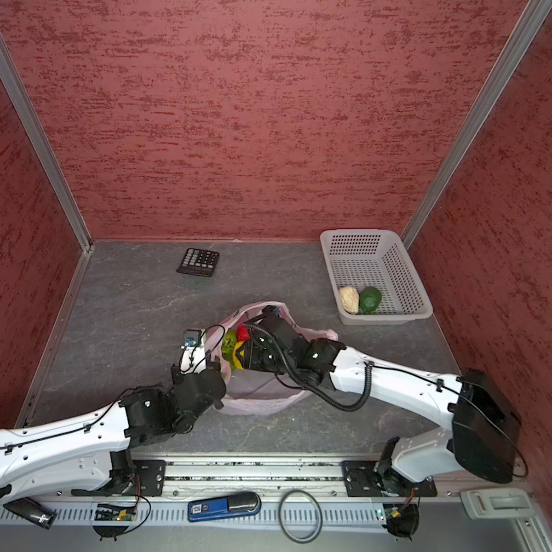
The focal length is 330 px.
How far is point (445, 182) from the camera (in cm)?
105.1
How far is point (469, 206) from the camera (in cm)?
95.5
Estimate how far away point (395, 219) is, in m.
1.201
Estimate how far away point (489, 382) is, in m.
0.452
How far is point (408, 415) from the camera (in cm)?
85.2
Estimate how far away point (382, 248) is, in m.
1.157
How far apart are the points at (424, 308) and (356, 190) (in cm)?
42.6
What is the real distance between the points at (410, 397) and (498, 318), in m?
0.562
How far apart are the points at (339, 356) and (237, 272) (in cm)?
62.6
